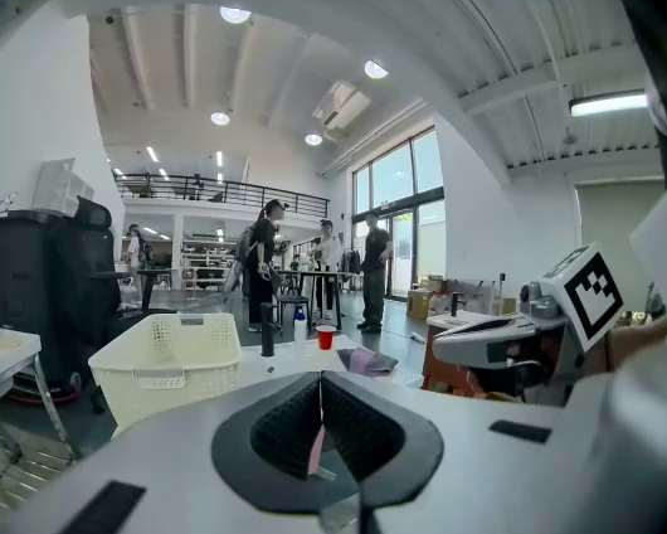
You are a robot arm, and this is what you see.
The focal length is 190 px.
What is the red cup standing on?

Table

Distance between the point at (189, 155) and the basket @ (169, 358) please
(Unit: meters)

7.38 m

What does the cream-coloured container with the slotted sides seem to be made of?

Plastic

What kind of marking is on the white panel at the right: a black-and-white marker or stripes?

Marker

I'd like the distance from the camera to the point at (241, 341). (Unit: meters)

1.72 m

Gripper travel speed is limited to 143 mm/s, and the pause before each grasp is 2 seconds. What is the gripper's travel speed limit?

The gripper's travel speed limit is 143 mm/s.

